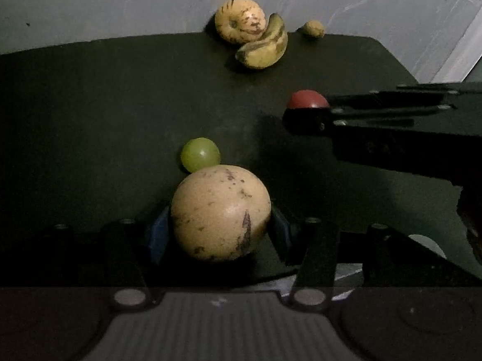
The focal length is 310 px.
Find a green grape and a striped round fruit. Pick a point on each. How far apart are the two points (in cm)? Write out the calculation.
Green grape: pixel (200, 154), depth ~ 21.9 cm
Striped round fruit: pixel (241, 18), depth ~ 33.2 cm
Offset in the image plane ~ 14.9 cm
Depth offset = 33.2 - 21.9 = 11.3 cm
Distance = sqrt(offset in the image plane**2 + depth offset**2) = sqrt(14.9**2 + 11.3**2) = 18.7 cm
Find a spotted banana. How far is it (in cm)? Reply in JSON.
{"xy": [264, 45], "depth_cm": 31.9}
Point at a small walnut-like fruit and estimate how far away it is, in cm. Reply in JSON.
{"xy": [313, 28], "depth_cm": 41.3}
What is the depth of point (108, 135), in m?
0.24
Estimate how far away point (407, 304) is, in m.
0.05
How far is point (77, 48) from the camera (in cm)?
31.0
